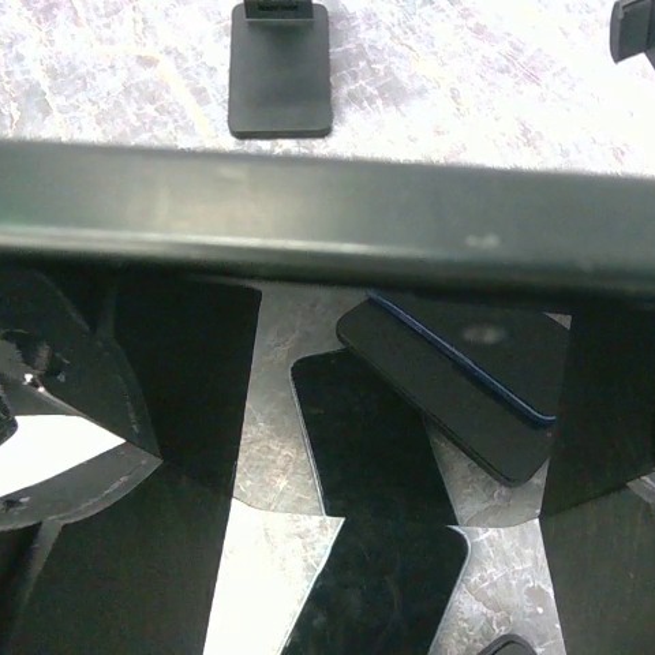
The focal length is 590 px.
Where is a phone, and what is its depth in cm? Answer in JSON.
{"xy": [374, 607], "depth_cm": 30.7}
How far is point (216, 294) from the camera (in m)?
0.049
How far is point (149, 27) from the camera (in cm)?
42.9
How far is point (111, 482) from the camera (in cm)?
8.6
